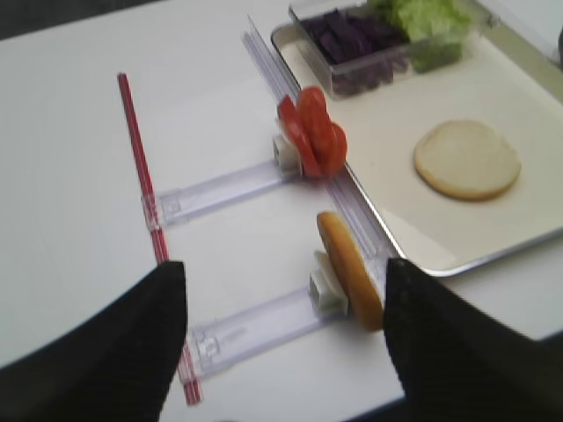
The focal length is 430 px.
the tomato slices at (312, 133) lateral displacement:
0.029 meters to the right
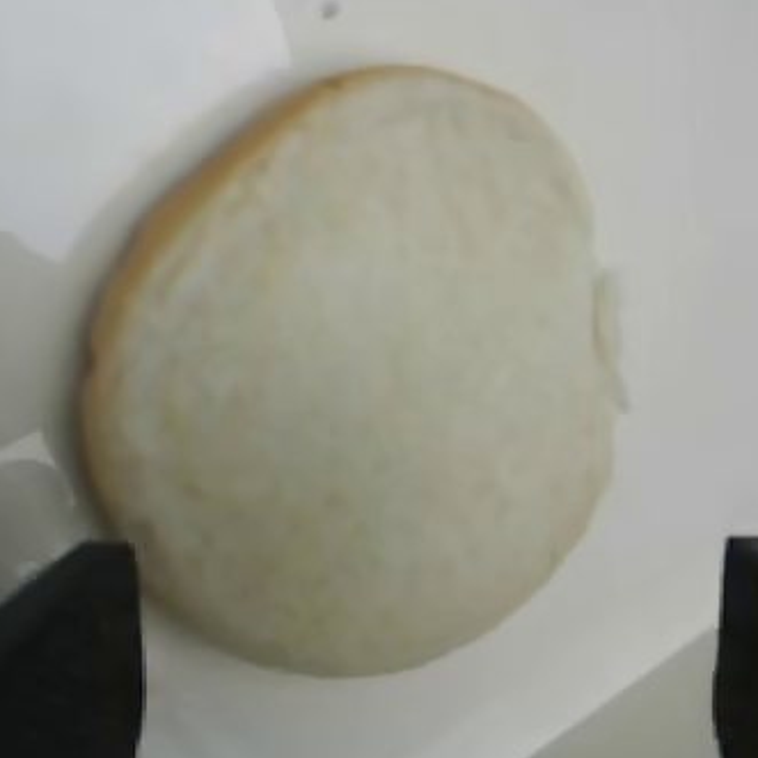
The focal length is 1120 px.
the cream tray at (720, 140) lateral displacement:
0.057 meters to the right
